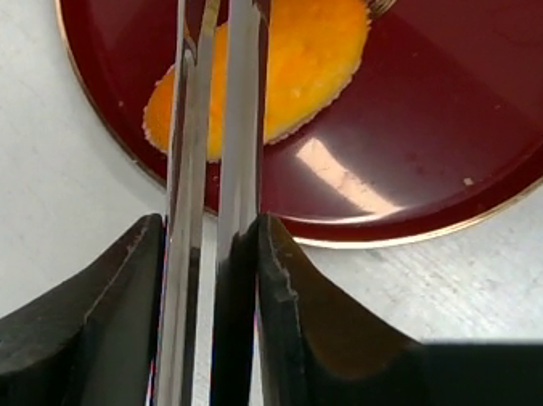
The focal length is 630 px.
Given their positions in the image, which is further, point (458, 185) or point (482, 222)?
point (458, 185)

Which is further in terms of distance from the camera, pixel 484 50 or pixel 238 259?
pixel 484 50

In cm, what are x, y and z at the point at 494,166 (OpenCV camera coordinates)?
(11.3, -1.9, 32.6)

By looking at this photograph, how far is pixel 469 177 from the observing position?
0.326 metres

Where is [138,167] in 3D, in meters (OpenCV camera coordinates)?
(-0.072, -0.019, 0.335)

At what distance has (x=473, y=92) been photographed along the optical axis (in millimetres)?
329

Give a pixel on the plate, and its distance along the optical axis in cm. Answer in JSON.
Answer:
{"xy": [494, 7], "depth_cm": 33.2}

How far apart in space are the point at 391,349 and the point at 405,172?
0.259 m

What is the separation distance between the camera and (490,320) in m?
0.325

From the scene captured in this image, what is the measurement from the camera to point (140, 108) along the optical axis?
0.330 metres

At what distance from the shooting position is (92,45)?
332 mm

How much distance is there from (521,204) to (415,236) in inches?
2.65

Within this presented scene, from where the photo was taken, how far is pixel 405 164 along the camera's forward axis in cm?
32.7

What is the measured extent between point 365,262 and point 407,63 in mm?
106

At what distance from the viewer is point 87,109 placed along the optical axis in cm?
33.8

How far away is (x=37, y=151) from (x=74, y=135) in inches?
0.88

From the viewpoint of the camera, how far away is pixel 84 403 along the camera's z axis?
0.234 ft

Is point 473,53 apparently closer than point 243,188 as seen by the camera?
No
